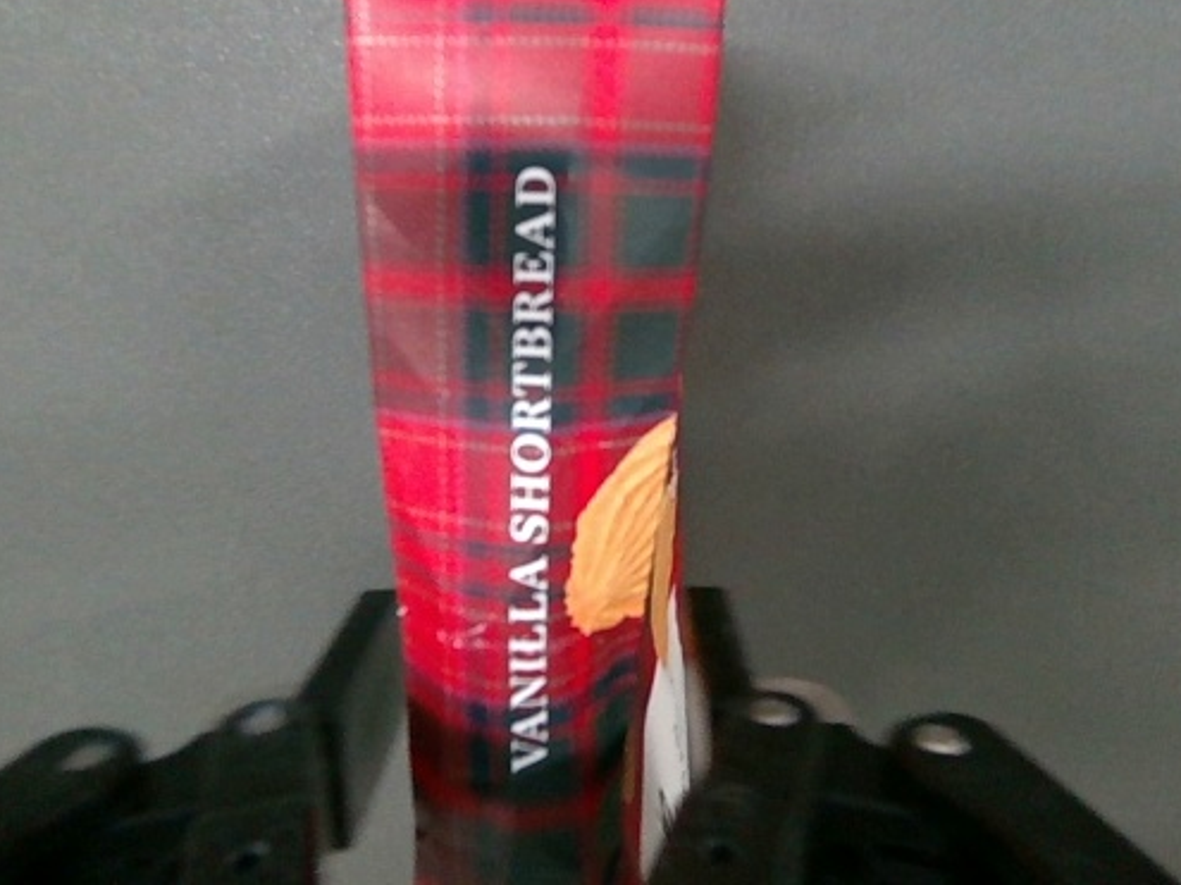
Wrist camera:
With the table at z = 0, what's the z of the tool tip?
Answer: 4.8 cm.
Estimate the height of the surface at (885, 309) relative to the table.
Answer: 0.0 cm.
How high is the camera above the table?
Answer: 19.7 cm.
